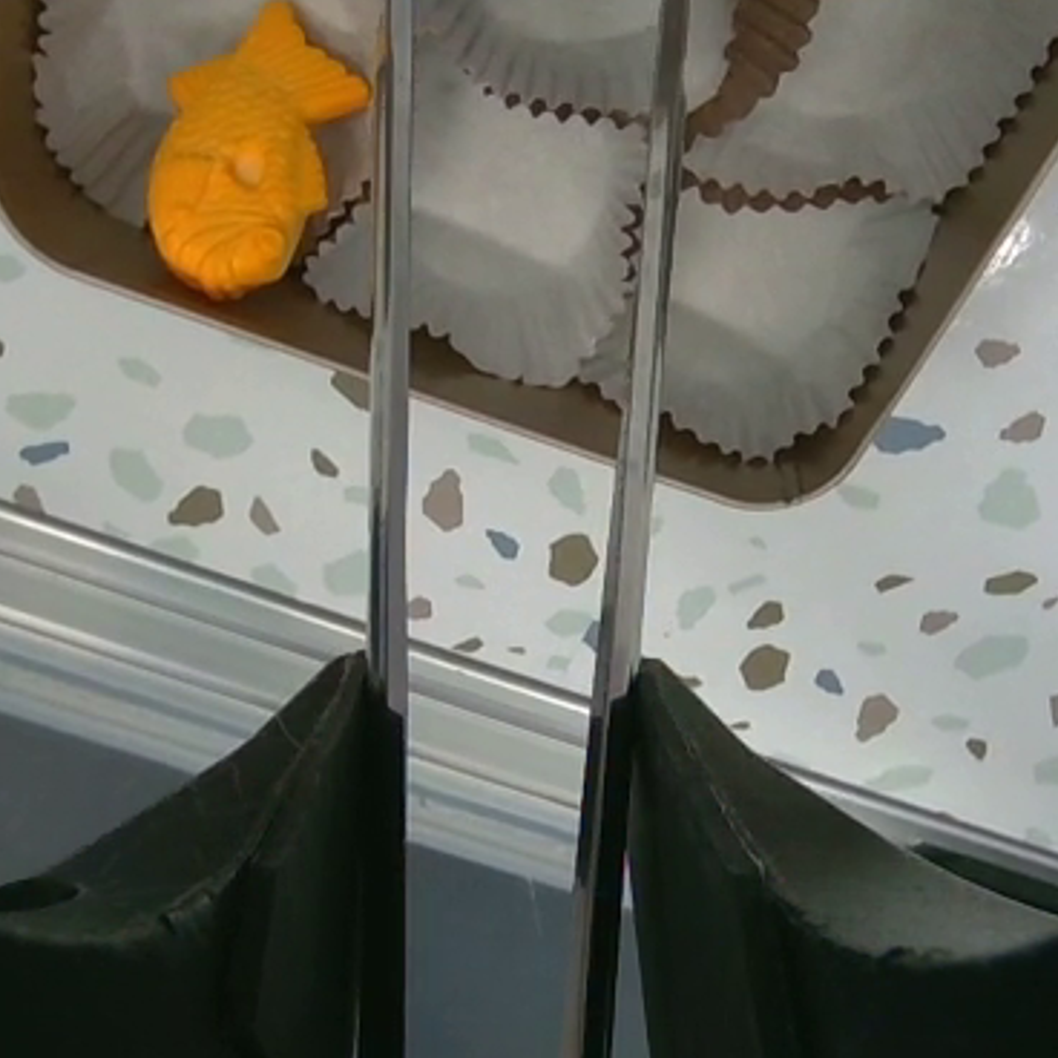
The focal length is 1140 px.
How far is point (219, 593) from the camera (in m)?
0.351
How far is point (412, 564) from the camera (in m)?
0.337
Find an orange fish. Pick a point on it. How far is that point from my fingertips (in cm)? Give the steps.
Where the fingertips would meet: pixel (500, 685), depth ≈ 14.9 cm
Orange fish: pixel (237, 173), depth ≈ 22.9 cm
Ahead = object depth - fingertip depth = 22.9 - 14.9 = 8.0 cm
Right of the fingertips ≈ -5.4 cm
Down from the fingertips ≈ -9.4 cm
Straight-line distance = √(ahead² + right² + down²) = √(8.0² + (-5.4)² + (-9.4)²) = 13.5 cm
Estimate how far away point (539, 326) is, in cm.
25.6
